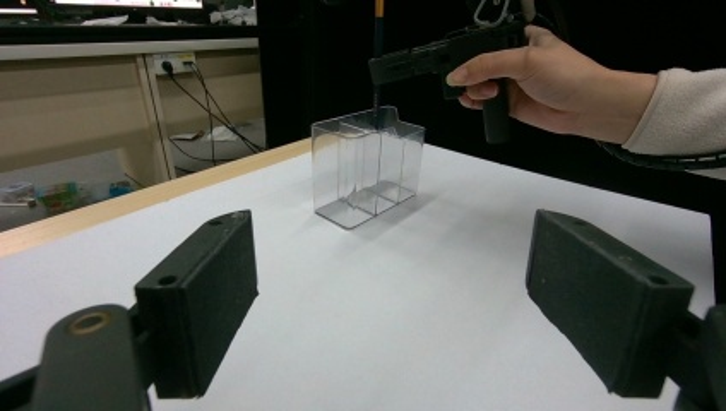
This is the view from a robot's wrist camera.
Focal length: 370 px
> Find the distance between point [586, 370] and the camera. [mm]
249 millimetres
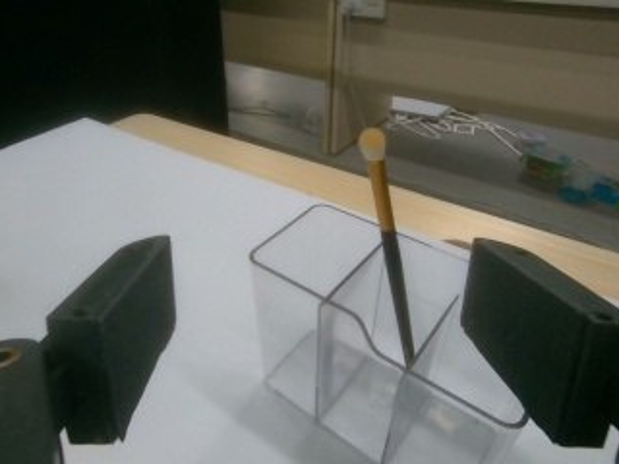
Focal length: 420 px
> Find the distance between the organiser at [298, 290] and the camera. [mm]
186 millimetres
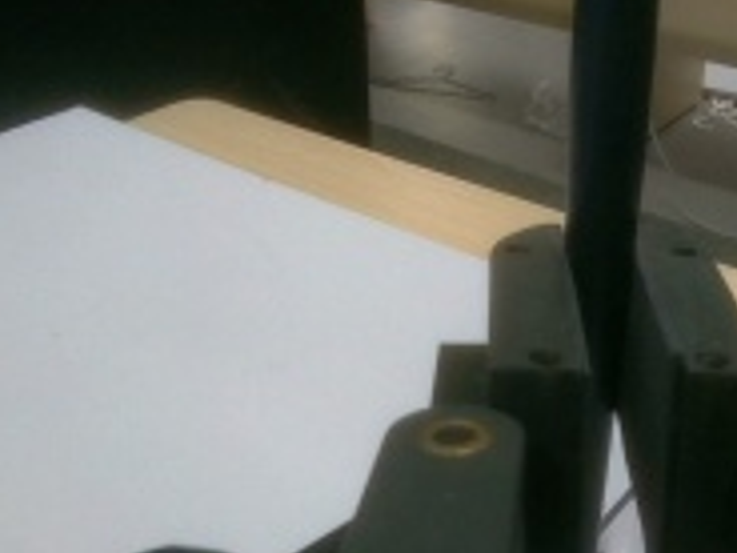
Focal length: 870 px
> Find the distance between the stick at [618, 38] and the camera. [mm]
68 millimetres
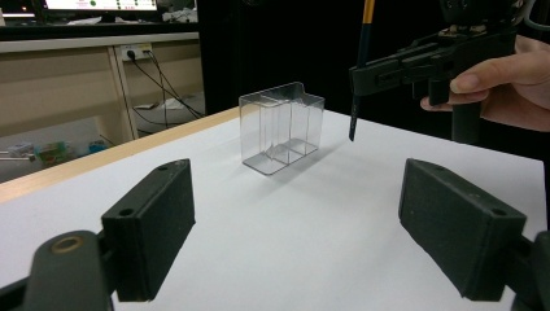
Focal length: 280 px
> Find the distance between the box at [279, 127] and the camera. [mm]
371 millimetres
